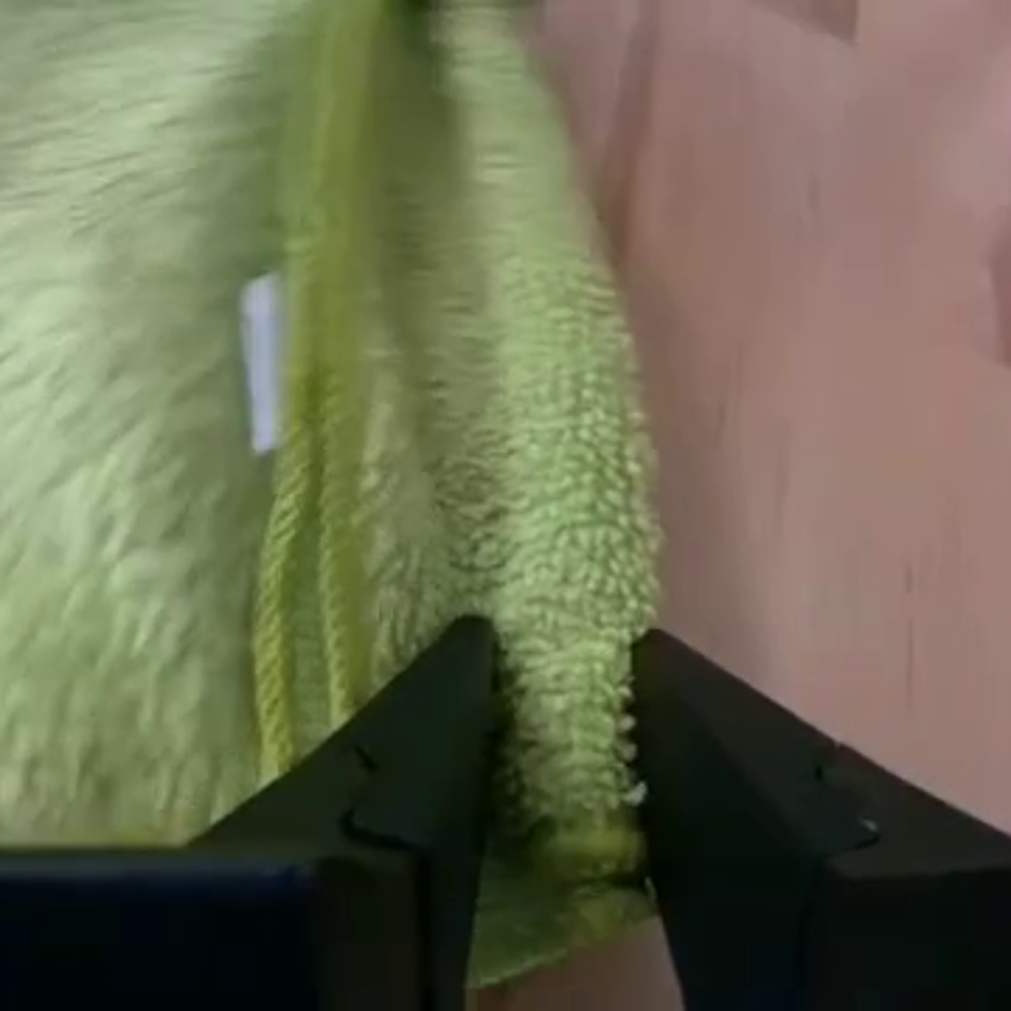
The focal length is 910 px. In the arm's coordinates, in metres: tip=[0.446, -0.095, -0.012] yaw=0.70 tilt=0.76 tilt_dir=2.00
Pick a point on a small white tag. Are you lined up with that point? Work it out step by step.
Small white tag: pixel (265, 321)
Spot straight below the gripper: (571, 674)
Gap right in the picture ≈ -0.040 m
Gap up in the picture ≈ 0.042 m
Picture right, in the arm's axes = (cos(yaw), sin(yaw)) = (cos(0.70), sin(0.70)) = (0.765, 0.644)
Picture up, in the arm's axes = (-sin(yaw), cos(yaw)) = (-0.644, 0.765)
Move = gap right · picture right + gap up · picture up = -0.040 · (0.765, 0.644) + 0.042 · (-0.644, 0.765) = (-0.058, 0.006) m
Target = tip + move = (0.446, -0.095) + (-0.058, 0.006) = (0.388, -0.089) m
Distance to move = √((-0.058)² + 0.006²) = 0.058 m
Lined up (within 0.02 m)? 0.058 ≥ 0.02, so no
